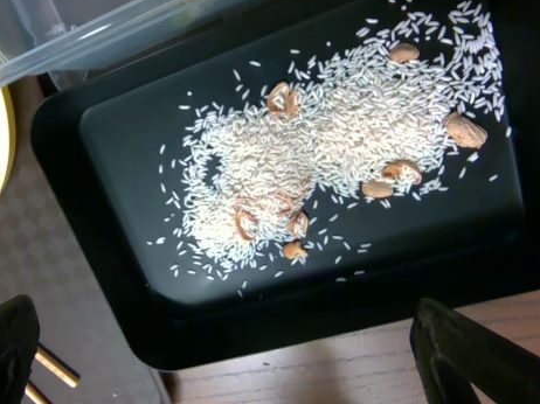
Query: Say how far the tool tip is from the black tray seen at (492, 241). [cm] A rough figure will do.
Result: I estimate 22 cm.
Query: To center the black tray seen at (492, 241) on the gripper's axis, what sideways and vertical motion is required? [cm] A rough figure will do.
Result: Go 17 cm to the right and 6 cm down.
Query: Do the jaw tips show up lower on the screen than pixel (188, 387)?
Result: No.
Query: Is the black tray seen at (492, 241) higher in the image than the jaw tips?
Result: Yes.
